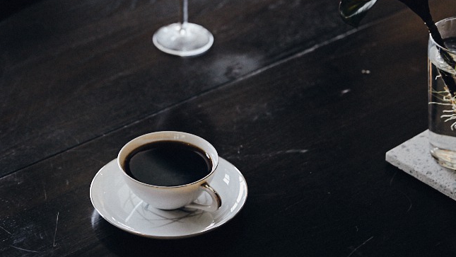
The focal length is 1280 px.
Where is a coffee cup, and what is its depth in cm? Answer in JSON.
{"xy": [170, 170], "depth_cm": 121.6}
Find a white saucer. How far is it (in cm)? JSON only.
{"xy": [160, 219], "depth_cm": 120.1}
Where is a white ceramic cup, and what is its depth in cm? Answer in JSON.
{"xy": [173, 191], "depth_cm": 117.9}
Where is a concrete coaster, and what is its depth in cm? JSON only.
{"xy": [447, 178], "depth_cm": 125.0}
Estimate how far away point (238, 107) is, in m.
1.377
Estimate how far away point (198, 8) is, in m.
1.576
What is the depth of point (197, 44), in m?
1.488
